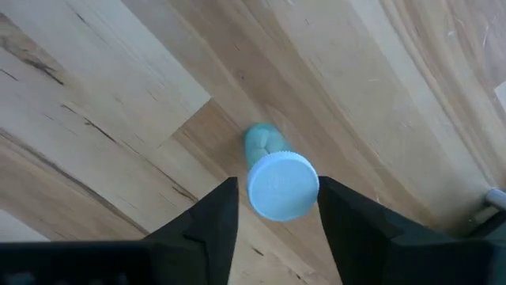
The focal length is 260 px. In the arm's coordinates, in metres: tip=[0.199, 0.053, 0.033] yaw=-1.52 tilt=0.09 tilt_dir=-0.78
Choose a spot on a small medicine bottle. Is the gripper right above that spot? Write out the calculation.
Small medicine bottle: pixel (272, 178)
Going straight down, the gripper lands at: (282, 186)
Error right in the picture: about -0.007 m
Error up in the picture: about 0.011 m
Picture right, in the arm's axes = (cos(yaw), sin(yaw)) = (cos(-1.52), sin(-1.52)) = (0.051, -0.999)
Picture up, in the arm's axes = (-sin(yaw), cos(yaw)) = (0.999, 0.051)
Move = error right * picture right + error up * picture up = -0.007 * (0.051, -0.999) + 0.011 * (0.999, 0.051) = (0.011, 0.008) m
Target = tip + move = (0.199, 0.053) + (0.011, 0.008) = (0.210, 0.061) m
Distance to move = sqrt(0.011^2 + 0.008^2) = 0.014 m
Lined up (within 0.02 m)? 0.014 < 0.02, so yes
